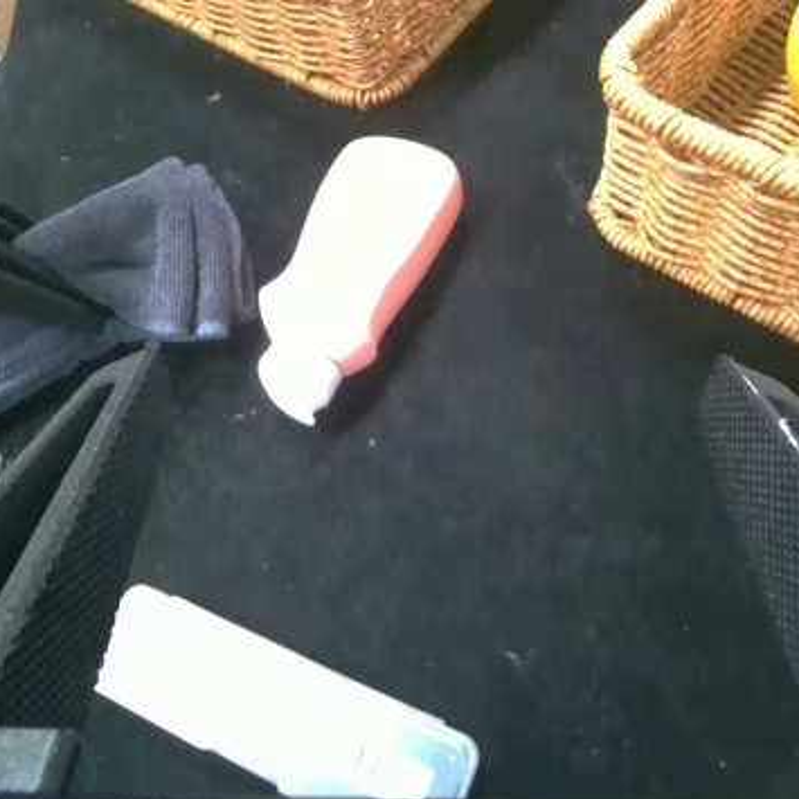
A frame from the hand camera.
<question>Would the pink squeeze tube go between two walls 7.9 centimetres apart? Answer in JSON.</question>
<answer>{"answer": true}</answer>
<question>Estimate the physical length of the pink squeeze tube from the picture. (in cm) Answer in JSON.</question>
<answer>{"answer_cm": 11.4}</answer>
